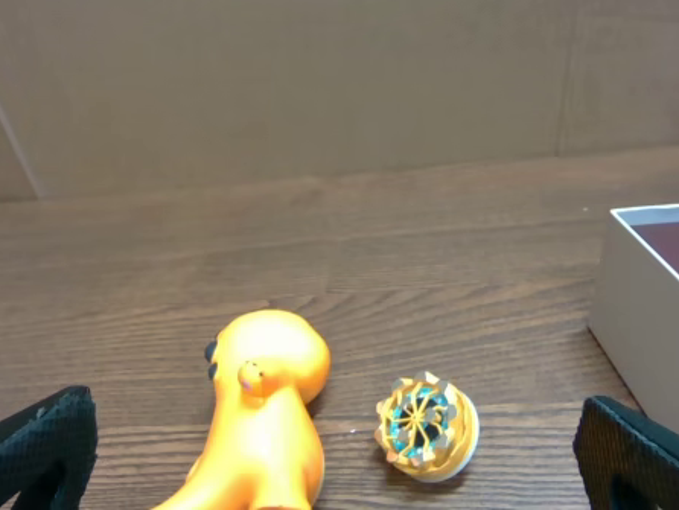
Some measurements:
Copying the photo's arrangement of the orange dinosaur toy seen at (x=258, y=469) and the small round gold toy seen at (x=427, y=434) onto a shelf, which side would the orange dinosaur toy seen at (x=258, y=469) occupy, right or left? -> left
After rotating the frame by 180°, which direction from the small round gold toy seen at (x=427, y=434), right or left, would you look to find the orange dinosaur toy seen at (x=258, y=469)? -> right
